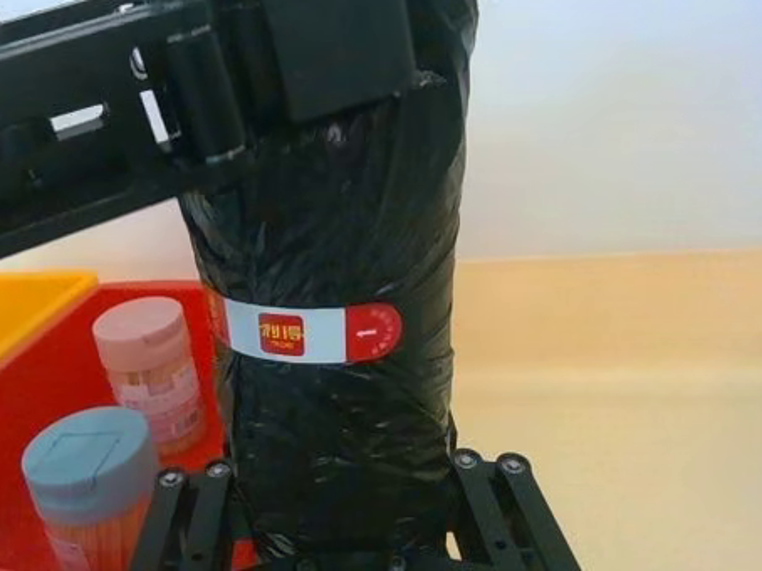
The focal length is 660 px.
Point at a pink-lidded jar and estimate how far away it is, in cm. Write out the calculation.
Position in the image: (141, 335)
Endpoints: (133, 301), (171, 454)
Apparent span = √((171 − 133)² + (454 − 301)²) = 158 px
Real span ≈ 8.8 cm
Depth = focal length × real span / apparent span = 660 × 8.8 / 158 = 36.8 cm
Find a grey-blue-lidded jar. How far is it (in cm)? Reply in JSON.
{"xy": [89, 469], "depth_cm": 24.4}
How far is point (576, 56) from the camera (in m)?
0.373
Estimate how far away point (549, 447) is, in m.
0.351
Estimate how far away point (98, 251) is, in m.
0.519
